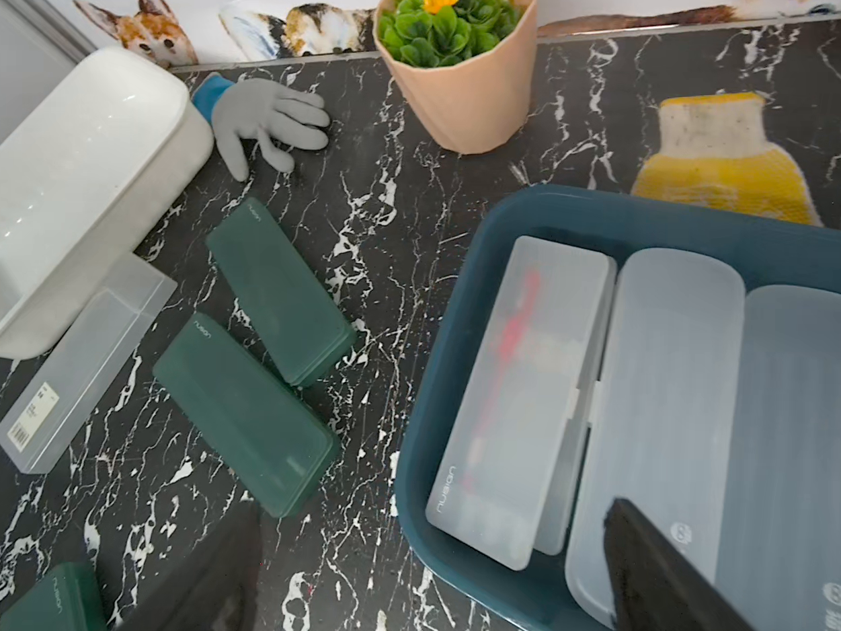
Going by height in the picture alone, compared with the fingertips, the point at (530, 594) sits lower.
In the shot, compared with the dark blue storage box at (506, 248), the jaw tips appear lower.
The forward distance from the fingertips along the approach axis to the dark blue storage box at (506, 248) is 10 in.
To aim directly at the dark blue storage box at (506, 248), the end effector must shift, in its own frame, down.
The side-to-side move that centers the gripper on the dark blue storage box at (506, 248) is 2 in to the right.
